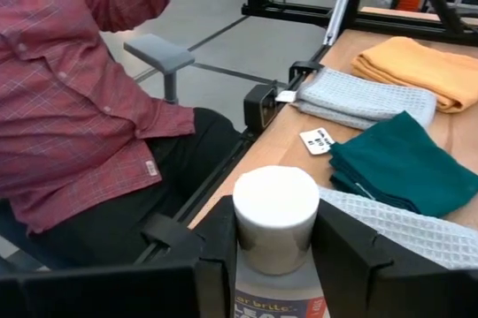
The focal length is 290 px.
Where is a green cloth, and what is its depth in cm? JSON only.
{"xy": [394, 168], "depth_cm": 30.9}
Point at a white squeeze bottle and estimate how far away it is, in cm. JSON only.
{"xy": [276, 190], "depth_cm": 8.6}
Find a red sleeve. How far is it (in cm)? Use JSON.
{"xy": [120, 14], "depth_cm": 61.4}
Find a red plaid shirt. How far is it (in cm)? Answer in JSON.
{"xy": [64, 116], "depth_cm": 46.1}
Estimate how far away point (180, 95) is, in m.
2.091
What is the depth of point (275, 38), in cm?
286.1
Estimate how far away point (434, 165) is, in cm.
31.5
